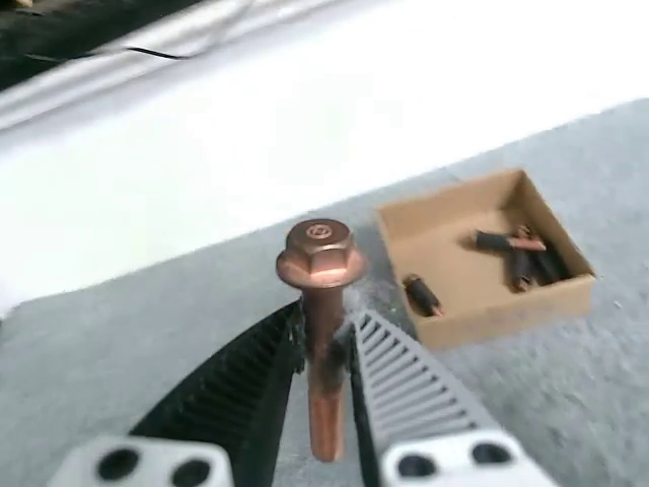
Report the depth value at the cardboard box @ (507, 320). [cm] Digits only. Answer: 39.8
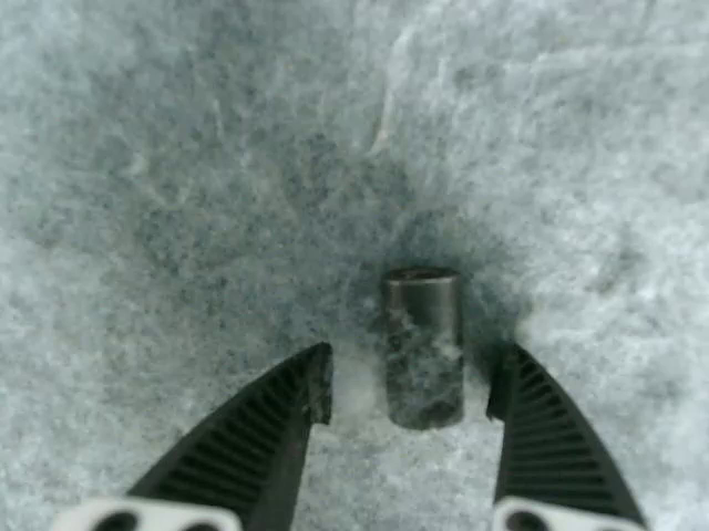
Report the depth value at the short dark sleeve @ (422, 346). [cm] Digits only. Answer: 11.0
